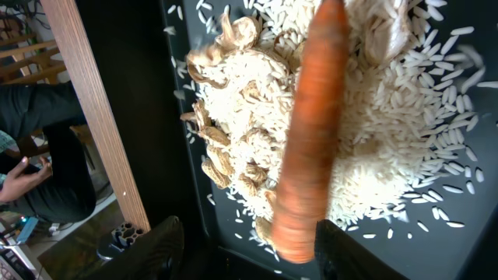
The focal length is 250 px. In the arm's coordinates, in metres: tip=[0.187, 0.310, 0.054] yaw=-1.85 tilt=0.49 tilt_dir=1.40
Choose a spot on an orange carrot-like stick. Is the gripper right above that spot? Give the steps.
Orange carrot-like stick: pixel (301, 203)
Where the gripper would land: (279, 183)
Error right in the picture: about 0.012 m
Error up in the picture: about -0.005 m
Picture right, in the arm's axes = (cos(yaw), sin(yaw)) = (cos(-1.85), sin(-1.85)) = (-0.276, -0.961)
Picture up, in the arm's axes = (-sin(yaw), cos(yaw)) = (0.961, -0.276)
Move = error right * picture right + error up * picture up = 0.012 * (-0.276, -0.961) + (-0.005) * (0.961, -0.276) = (-0.008, -0.010) m
Goal = tip + move = (0.187, 0.310) + (-0.008, -0.010) = (0.179, 0.300) m
Distance to move = sqrt((-0.008)^2 + (-0.010)^2) = 0.013 m
Lined up (within 0.02 m)? 0.013 < 0.02, so yes
